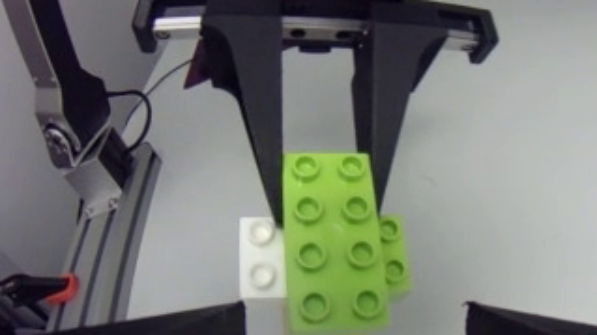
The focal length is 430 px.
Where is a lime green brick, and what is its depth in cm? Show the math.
Location: (337, 296)
Edges: (286, 247), (380, 242)
Apparent size = sqrt((380 - 286)^2 + (247 - 242)^2) = 94 px
True size ≈ 2.9 cm
Distance from the camera = focal length * true size / apparent size = 430 * 2.9 / 94 = 13.3 cm
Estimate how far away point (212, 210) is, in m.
0.433
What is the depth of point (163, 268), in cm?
39.3
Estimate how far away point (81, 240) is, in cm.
39.7
